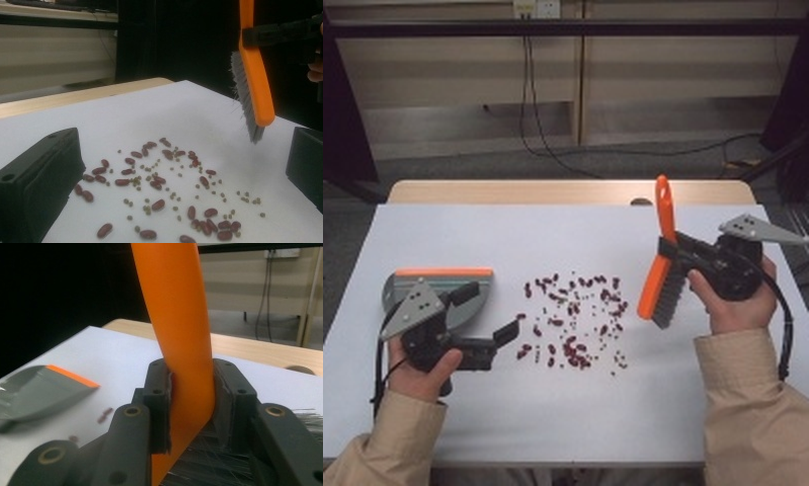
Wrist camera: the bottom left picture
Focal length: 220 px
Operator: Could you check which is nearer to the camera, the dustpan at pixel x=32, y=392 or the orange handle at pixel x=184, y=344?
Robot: orange handle
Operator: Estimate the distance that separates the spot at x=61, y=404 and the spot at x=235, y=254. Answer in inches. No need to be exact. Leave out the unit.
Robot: 51
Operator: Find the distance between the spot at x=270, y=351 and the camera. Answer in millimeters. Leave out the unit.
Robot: 420
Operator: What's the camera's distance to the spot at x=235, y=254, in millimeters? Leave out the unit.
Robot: 1261
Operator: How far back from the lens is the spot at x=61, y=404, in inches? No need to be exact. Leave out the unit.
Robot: 14
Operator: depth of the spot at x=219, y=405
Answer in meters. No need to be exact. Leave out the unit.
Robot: 0.09
